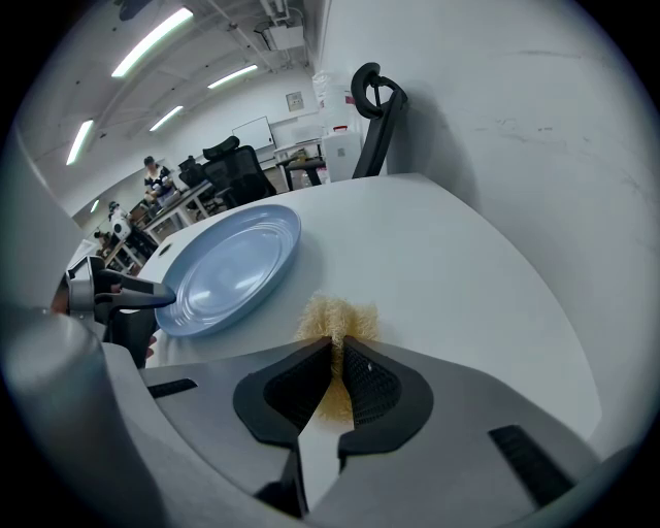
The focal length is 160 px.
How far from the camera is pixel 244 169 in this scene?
1134mm

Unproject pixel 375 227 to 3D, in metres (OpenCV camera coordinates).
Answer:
(0.057, -0.055, 0.228)

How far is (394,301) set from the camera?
145mm

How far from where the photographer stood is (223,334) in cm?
14.2

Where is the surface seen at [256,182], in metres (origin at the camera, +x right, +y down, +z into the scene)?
(-0.735, -0.739, 1.212)

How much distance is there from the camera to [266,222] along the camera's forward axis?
0.870 ft

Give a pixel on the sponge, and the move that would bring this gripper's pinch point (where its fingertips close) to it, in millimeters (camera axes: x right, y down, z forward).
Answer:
(335, 318), offset (5, -13, 4)

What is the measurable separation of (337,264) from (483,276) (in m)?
0.175

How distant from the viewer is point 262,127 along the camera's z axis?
3.434 metres

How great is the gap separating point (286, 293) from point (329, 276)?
5.3 centimetres

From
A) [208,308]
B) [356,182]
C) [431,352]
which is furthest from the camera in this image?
[356,182]

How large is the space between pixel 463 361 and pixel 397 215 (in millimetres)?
218

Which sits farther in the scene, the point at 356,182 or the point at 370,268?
the point at 356,182

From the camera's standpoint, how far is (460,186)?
312 mm

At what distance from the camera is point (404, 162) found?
0.547 meters

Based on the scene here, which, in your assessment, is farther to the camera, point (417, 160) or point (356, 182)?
point (417, 160)

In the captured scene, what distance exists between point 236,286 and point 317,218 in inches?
6.72

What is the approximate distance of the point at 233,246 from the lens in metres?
0.249

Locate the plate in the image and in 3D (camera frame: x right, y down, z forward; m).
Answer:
(232, 269), at (-0.160, 0.008, 0.211)
